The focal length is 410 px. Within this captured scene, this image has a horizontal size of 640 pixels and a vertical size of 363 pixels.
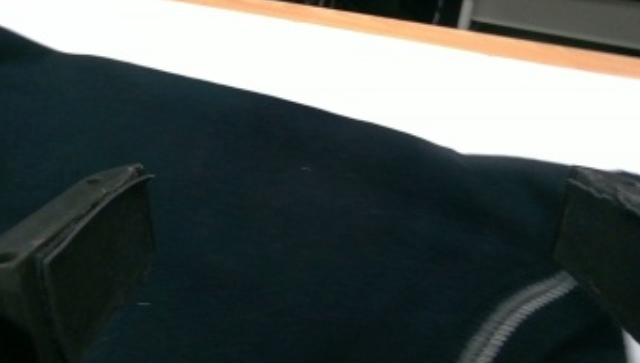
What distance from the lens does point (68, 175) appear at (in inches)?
9.48

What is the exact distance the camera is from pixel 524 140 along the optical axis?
26.8 centimetres

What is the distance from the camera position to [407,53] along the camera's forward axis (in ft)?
1.198

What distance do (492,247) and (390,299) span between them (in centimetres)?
5.7

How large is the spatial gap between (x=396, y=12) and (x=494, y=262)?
5.231 ft

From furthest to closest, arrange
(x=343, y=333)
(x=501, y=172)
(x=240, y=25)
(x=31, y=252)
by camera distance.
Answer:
(x=240, y=25)
(x=501, y=172)
(x=343, y=333)
(x=31, y=252)

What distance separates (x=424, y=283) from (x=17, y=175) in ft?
0.785

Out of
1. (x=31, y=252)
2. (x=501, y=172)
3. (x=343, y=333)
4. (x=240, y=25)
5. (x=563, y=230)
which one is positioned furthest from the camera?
(x=240, y=25)

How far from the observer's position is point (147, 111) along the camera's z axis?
28.5cm

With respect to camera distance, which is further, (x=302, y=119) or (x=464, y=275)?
(x=302, y=119)

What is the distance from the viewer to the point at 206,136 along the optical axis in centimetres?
26.6

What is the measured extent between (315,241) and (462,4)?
1.591m

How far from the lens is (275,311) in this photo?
0.177 m

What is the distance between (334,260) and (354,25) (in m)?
0.349

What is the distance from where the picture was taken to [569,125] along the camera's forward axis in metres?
0.279

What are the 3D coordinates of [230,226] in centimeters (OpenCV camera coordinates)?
(-4.6, 2.3, 21.1)

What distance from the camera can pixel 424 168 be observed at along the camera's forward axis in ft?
0.778

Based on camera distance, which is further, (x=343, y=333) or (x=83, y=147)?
(x=83, y=147)

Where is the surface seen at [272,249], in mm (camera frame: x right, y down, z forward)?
(-23, 33, 200)

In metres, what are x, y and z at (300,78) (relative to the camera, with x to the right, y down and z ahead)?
(-0.016, -0.086, 0.336)

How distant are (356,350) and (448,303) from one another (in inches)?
1.76

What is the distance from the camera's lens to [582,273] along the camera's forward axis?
0.086 m
